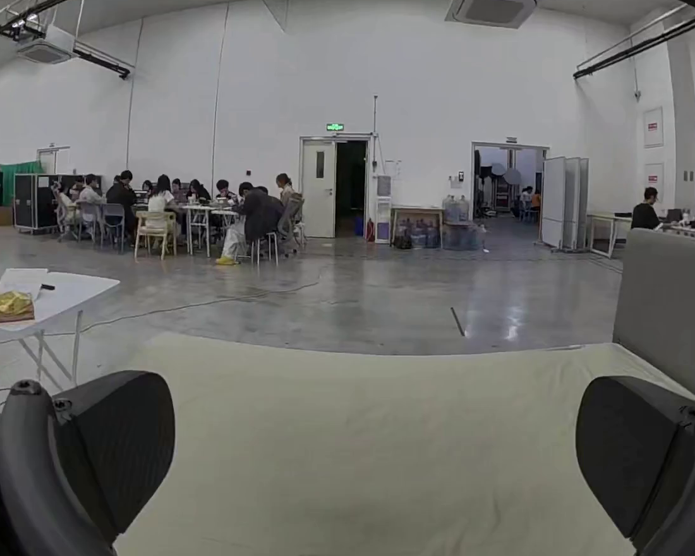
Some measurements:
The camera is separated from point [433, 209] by 654 centimetres.
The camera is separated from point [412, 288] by 411 centimetres.
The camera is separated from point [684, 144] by 479 centimetres.
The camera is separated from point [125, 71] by 668 centimetres.
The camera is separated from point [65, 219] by 545 centimetres.
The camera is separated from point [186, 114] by 699 centimetres.
